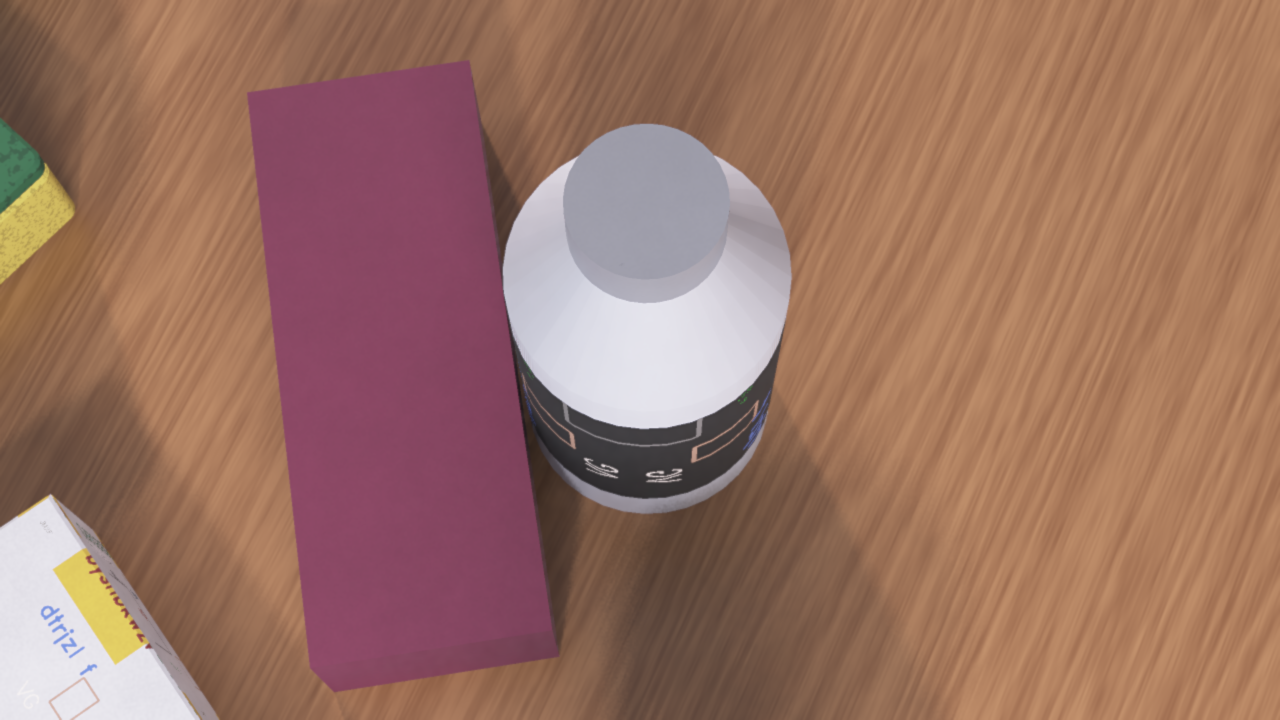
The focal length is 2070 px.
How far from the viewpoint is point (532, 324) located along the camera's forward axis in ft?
1.309

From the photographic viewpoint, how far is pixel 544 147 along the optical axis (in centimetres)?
50.9

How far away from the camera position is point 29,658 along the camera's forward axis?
433 mm

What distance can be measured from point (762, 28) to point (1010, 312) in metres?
0.095

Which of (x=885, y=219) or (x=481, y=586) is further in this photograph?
(x=885, y=219)

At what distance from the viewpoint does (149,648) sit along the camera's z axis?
434 millimetres

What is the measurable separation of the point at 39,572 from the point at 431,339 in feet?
0.318

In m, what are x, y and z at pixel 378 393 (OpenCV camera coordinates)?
(-0.057, 0.007, 0.454)

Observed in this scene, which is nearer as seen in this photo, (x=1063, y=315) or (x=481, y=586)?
(x=481, y=586)

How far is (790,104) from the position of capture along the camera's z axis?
512mm

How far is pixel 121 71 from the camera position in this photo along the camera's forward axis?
51.6 centimetres

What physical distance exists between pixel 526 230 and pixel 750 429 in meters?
0.079

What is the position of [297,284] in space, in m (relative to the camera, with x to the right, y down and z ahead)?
(-0.076, -0.017, 0.462)

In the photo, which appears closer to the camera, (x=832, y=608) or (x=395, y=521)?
(x=395, y=521)

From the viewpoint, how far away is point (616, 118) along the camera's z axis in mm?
511

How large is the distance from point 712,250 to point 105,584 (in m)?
0.159

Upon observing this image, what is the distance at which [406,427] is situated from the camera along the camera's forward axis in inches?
17.79
